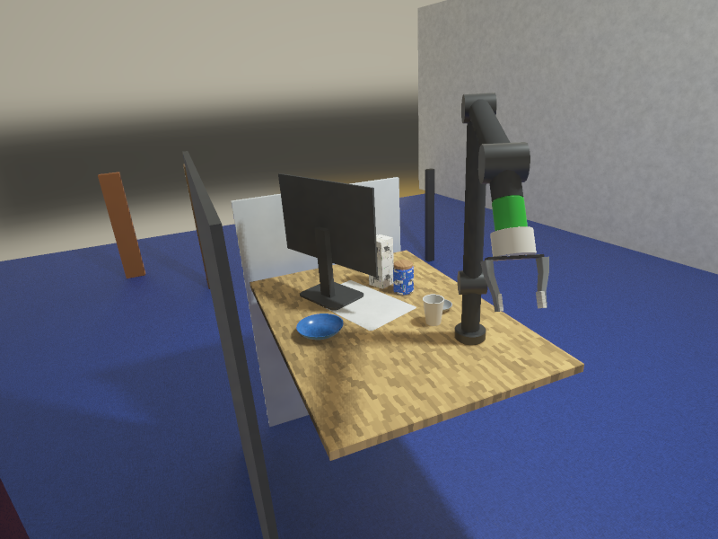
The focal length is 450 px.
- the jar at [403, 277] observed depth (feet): 5.6
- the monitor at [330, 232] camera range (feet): 5.4
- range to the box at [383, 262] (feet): 5.8
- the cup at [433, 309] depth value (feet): 4.9
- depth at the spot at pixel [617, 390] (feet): 8.1
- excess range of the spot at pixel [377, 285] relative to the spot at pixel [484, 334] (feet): 1.4
